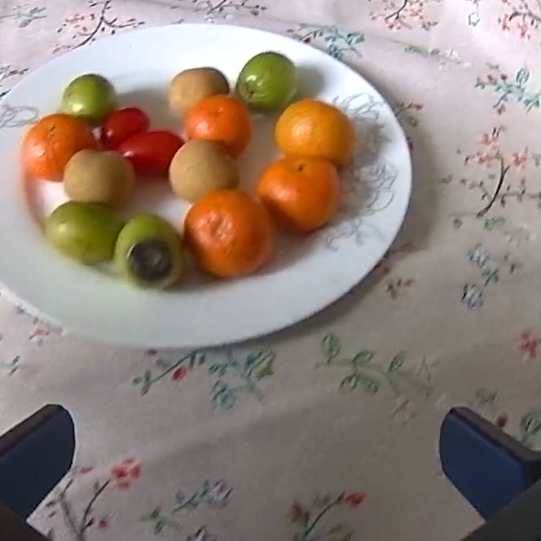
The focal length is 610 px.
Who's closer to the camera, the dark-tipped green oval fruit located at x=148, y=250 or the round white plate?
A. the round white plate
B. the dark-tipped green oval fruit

B. the dark-tipped green oval fruit

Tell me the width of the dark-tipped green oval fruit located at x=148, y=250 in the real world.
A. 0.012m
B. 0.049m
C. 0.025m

C. 0.025m

